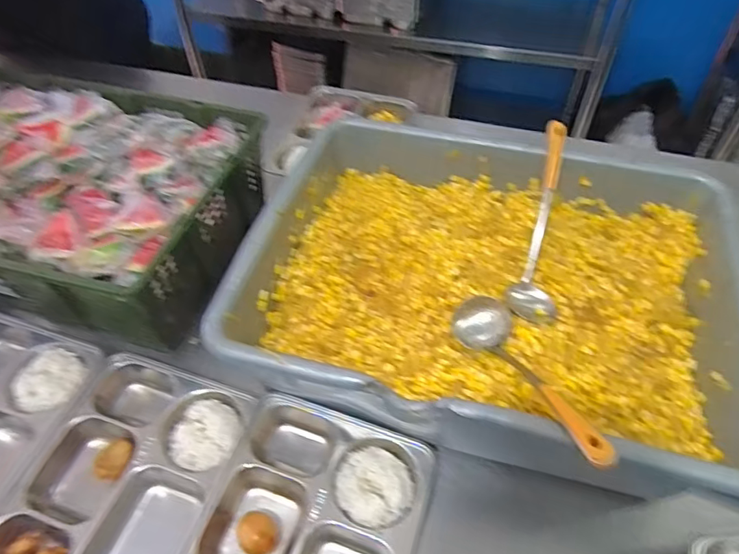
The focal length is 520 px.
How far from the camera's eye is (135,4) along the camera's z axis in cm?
147.7

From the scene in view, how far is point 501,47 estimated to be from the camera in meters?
1.95

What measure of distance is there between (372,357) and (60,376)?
0.41 metres

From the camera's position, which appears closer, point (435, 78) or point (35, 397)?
point (35, 397)

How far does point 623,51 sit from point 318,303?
6.100ft

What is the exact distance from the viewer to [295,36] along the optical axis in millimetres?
2220

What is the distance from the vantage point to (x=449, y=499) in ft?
2.12

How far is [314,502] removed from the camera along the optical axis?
1.808 ft

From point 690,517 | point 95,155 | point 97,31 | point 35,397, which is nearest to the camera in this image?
point 690,517

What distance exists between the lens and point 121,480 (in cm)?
57.6

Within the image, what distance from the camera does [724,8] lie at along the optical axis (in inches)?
67.53

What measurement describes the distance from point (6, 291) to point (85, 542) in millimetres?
410

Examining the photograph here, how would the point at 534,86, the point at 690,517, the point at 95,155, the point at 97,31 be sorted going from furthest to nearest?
1. the point at 534,86
2. the point at 97,31
3. the point at 95,155
4. the point at 690,517

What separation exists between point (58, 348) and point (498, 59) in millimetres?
1808

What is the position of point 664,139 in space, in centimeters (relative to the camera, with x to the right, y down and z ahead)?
(115.4, -54.0, 199.8)

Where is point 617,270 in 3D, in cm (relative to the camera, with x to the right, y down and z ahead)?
(33.7, -0.8, 69.5)

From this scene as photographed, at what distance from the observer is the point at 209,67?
2.35 meters

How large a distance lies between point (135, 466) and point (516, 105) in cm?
192.4

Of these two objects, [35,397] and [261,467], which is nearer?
[261,467]

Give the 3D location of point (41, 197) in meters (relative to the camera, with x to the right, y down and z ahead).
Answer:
(-0.508, -0.123, 0.811)

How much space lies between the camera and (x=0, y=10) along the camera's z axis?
1350 millimetres

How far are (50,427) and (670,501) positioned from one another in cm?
73.2

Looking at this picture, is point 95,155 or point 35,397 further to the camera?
point 95,155
